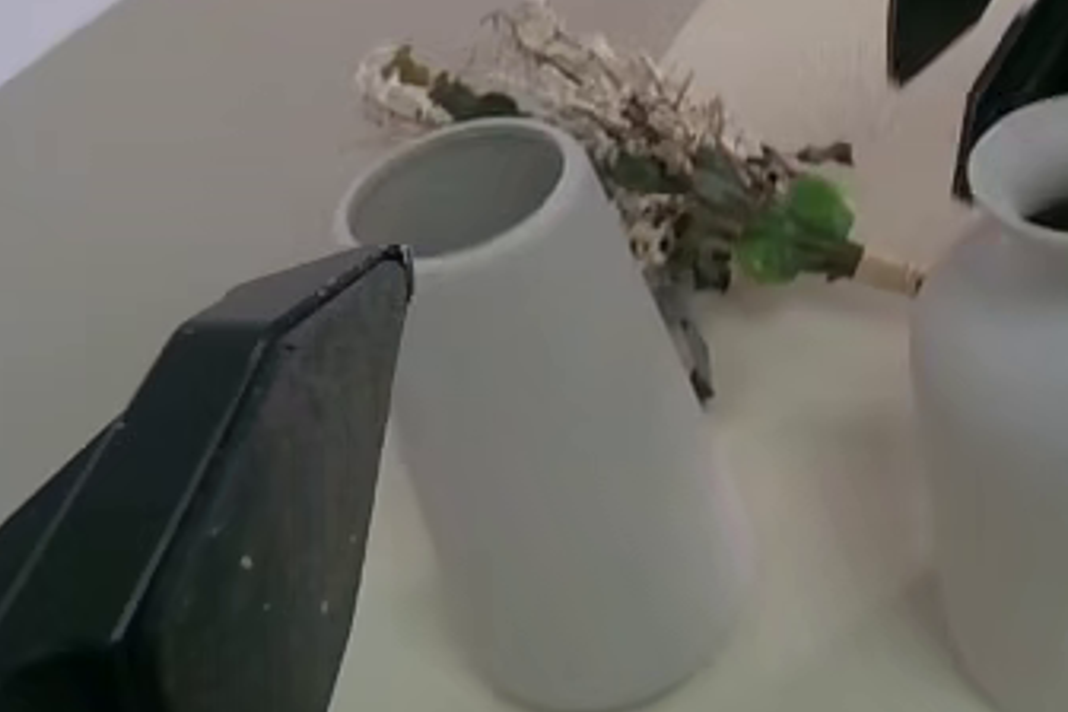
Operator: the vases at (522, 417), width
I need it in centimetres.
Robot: 6.6 cm
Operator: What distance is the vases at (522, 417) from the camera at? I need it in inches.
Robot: 10.0 in
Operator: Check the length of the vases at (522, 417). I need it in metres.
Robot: 0.144 m
